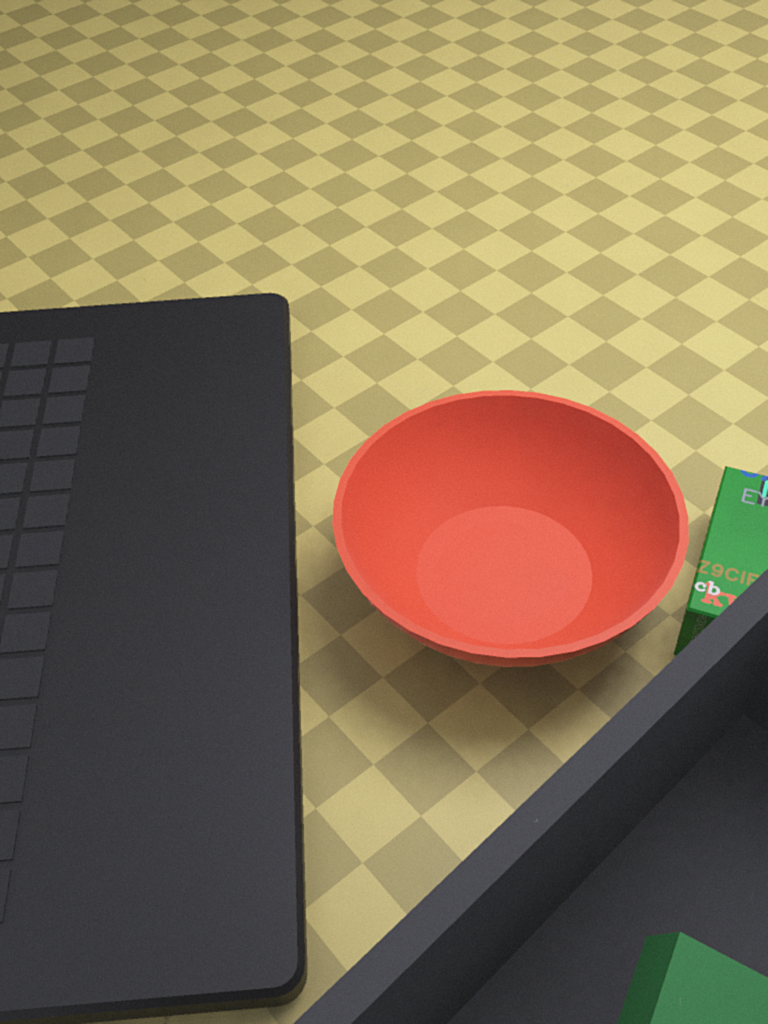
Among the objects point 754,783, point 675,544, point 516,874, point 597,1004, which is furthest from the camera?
point 675,544

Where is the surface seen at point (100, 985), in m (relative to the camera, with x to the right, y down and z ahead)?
(-0.079, 0.132, 0.306)

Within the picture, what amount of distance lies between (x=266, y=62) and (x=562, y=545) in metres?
0.421

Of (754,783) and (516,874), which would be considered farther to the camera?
(754,783)

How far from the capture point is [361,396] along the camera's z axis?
0.479m

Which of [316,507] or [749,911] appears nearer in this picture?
[749,911]

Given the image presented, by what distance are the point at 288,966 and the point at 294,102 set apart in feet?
1.653

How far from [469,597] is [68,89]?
0.453 meters

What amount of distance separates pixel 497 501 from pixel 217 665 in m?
0.128

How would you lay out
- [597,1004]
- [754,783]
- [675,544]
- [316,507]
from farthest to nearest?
[316,507] → [675,544] → [754,783] → [597,1004]

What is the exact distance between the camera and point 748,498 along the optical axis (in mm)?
395

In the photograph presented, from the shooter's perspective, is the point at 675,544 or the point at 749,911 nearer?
the point at 749,911

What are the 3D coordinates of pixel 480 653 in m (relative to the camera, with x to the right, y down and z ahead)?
(0.030, 0.044, 0.342)

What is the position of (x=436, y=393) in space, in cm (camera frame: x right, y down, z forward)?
(2.3, -5.2, 47.8)

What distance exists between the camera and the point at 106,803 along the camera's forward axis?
0.342 metres

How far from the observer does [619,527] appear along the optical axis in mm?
406

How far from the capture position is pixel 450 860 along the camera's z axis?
1.111ft

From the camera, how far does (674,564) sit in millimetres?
362

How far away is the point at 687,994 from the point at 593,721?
12.0 cm

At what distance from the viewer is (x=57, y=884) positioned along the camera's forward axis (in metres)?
0.325

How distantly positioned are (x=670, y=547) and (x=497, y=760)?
0.306 ft

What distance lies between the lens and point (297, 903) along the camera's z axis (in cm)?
31.9

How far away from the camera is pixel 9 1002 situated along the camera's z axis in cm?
30.3
